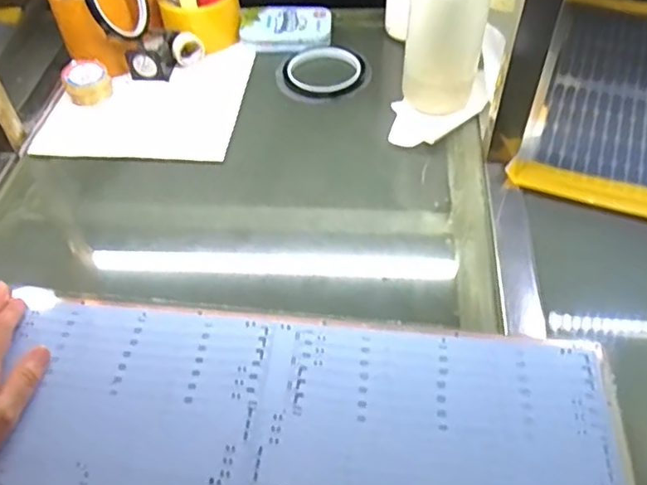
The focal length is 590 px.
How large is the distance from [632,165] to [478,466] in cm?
34.9

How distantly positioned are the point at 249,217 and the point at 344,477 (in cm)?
24.6

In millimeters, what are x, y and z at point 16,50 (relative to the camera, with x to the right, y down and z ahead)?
(-388, -242, 726)

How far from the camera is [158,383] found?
1.401 ft

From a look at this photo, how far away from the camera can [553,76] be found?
0.666 m

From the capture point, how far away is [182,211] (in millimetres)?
538

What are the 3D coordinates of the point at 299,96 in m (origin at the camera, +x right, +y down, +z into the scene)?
(-0.027, -0.161, 0.651)

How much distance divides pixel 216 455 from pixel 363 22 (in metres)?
0.580

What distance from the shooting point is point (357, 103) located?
0.643 metres

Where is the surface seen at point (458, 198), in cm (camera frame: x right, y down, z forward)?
(12.3, -4.0, 54.7)

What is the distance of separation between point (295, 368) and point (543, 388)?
175 mm

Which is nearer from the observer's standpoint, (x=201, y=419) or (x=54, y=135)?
(x=201, y=419)

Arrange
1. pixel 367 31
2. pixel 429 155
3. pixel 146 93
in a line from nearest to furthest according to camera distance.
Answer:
pixel 429 155
pixel 146 93
pixel 367 31

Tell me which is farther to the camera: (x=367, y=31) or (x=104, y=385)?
(x=367, y=31)

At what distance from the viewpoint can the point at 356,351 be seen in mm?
440

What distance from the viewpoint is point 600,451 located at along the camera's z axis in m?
0.388

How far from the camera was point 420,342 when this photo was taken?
1.453 feet

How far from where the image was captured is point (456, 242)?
0.516 m

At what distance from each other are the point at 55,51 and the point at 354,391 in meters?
0.566

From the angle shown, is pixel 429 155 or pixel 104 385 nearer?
pixel 104 385

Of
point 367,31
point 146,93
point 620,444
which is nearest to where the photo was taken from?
point 620,444

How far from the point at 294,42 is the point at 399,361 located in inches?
17.03

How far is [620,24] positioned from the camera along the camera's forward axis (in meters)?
0.743
